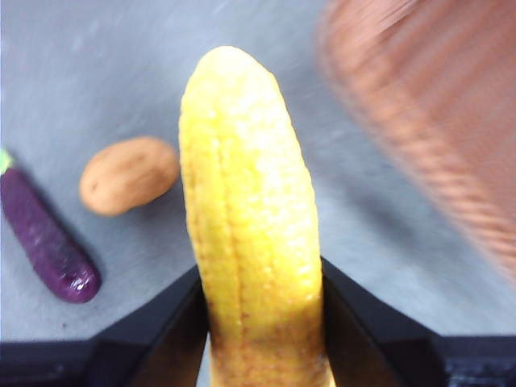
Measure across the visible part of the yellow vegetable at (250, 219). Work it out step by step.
Real span ≈ 4.1 cm
Edges: (188, 226), (316, 212)
Span in the image = √((316 − 188)² + (226 − 212)²) = 129 px
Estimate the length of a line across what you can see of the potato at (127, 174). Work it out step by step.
Real span ≈ 6.3 cm
Edges: (115, 143), (140, 205)
Span in the image = √((140 − 115)² + (205 − 143)²) = 67 px
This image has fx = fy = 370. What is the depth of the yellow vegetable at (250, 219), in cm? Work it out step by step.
Distance from the camera = focal length × real span ÷ span in the image = 370 × 4.1 ÷ 129 = 11.8 cm
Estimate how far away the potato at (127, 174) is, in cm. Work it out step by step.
Distance from the camera = focal length × real span ÷ span in the image = 370 × 6.3 ÷ 67 = 34.8 cm
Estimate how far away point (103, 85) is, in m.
0.43
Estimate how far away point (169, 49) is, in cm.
46.5
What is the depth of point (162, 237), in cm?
36.2
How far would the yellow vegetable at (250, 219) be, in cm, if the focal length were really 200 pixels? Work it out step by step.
Distance from the camera = focal length × real span ÷ span in the image = 200 × 4.1 ÷ 129 = 6.4 cm
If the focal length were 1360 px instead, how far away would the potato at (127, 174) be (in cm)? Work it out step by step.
Distance from the camera = focal length × real span ÷ span in the image = 1360 × 6.3 ÷ 67 = 127.9 cm
